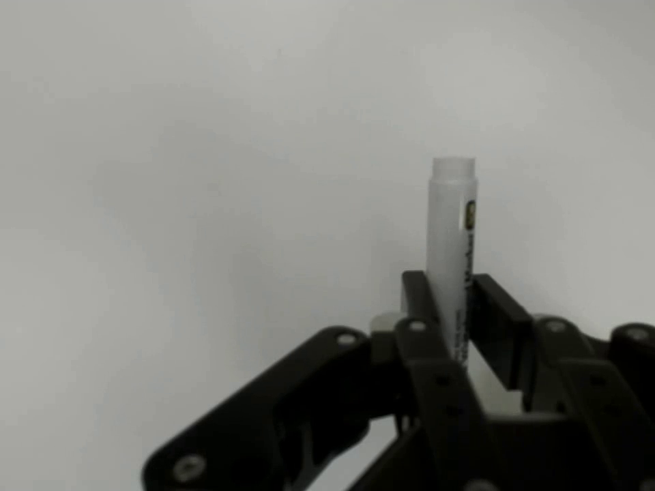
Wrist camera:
Nearer to camera: the spot at 436,142, or the spot at 317,352? spot at 317,352
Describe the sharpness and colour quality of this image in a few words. Slightly blurry, nearly colourless
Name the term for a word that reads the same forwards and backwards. A palindrome
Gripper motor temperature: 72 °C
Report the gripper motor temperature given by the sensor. The gripper motor temperature is 72 °C.
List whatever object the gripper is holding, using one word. Marker
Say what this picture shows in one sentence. A black robotic gripper holds a whitish marker upright in front of a plain, pale grey surface.
